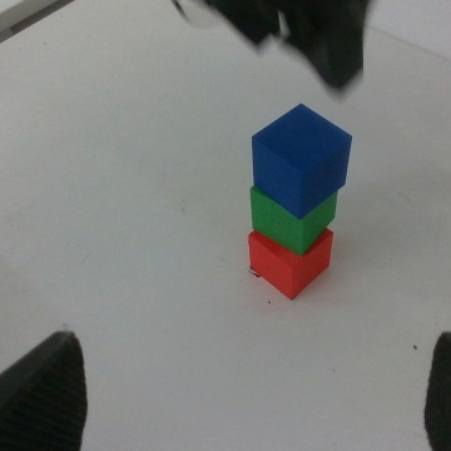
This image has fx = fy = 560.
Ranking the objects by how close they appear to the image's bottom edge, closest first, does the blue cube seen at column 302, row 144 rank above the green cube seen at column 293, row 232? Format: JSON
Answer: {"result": "no"}
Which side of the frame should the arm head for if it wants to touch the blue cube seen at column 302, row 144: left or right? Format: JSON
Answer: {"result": "right"}
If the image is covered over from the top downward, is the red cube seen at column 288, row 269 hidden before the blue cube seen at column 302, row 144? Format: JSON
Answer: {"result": "no"}
